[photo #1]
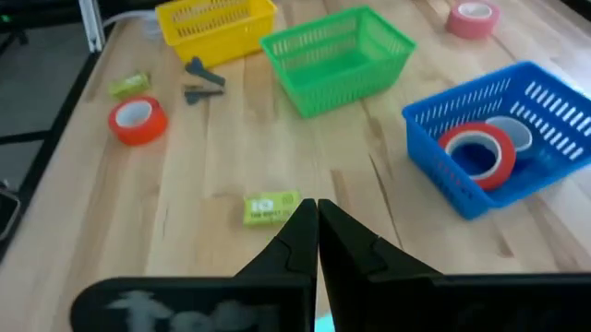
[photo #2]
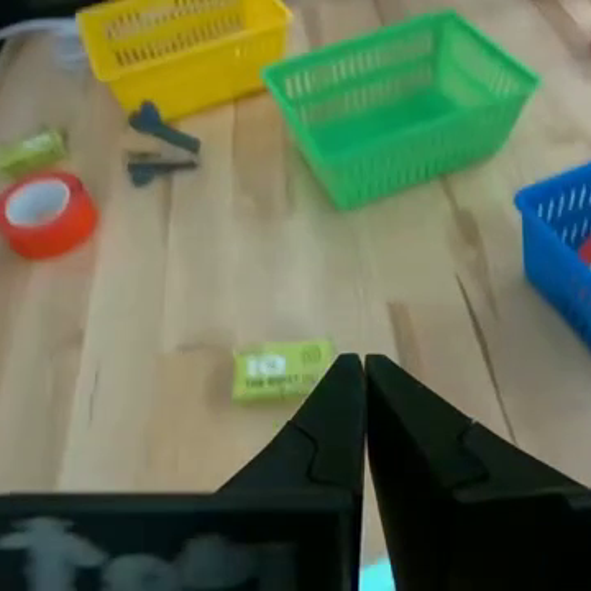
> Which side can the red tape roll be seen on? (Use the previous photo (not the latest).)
Left
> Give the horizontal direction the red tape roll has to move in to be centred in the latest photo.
Right
